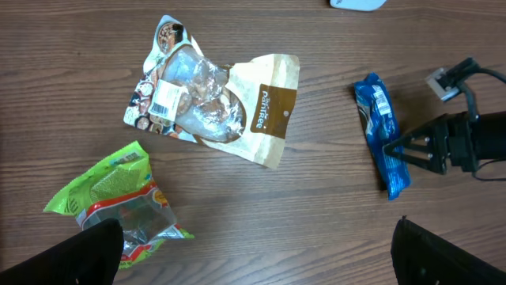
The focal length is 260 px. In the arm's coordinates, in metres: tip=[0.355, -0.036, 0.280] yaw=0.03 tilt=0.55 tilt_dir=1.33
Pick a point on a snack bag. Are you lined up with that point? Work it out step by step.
Snack bag: at (220, 107)
Where the gripper would land: (222, 179)
Error right in the image ≈ -0.006 m
Error up in the image ≈ 0.101 m
Image right, in the arm's axes = (cos(yaw), sin(yaw)) = (cos(0.03), sin(0.03)) = (1.000, 0.030)
Image up, in the arm's axes = (-sin(yaw), cos(yaw)) = (-0.030, 1.000)
Move = error right * image right + error up * image up = -0.006 * (1.000, 0.030) + 0.101 * (-0.030, 1.000) = (-0.009, 0.101) m
New position = tip + move = (0.355, -0.036) + (-0.009, 0.101) = (0.346, 0.065) m
Length of the move = sqrt((-0.009)^2 + 0.101^2) = 0.101 m
Lined up (within 0.02 m)? 0.101 >= 0.02, so no
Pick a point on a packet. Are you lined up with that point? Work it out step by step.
Packet: at (380, 123)
Where the gripper would land: (222, 179)
Error right in the image ≈ 0.238 m
Error up in the image ≈ 0.085 m
Image right, in the arm's axes = (cos(yaw), sin(yaw)) = (cos(0.03), sin(0.03)) = (1.000, 0.030)
Image up, in the arm's axes = (-sin(yaw), cos(yaw)) = (-0.030, 1.000)
Move = error right * image right + error up * image up = 0.238 * (1.000, 0.030) + 0.085 * (-0.030, 1.000) = (0.235, 0.092) m
New position = tip + move = (0.355, -0.036) + (0.235, 0.092) = (0.590, 0.056) m
Length of the move = sqrt(0.235^2 + 0.092^2) = 0.252 m
Lined up (within 0.02 m)? 0.252 >= 0.02, so no
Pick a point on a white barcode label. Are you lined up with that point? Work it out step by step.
White barcode label: at (162, 109)
Where the gripper would land: (222, 179)
Error right in the image ≈ -0.083 m
Error up in the image ≈ 0.096 m
Image right, in the arm's axes = (cos(yaw), sin(yaw)) = (cos(0.03), sin(0.03)) = (1.000, 0.030)
Image up, in the arm's axes = (-sin(yaw), cos(yaw)) = (-0.030, 1.000)
Move = error right * image right + error up * image up = -0.083 * (1.000, 0.030) + 0.096 * (-0.030, 1.000) = (-0.086, 0.094) m
New position = tip + move = (0.355, -0.036) + (-0.086, 0.094) = (0.269, 0.058) m
Length of the move = sqrt((-0.086)^2 + 0.094^2) = 0.127 m
Lined up (within 0.02 m)? 0.127 >= 0.02, so no
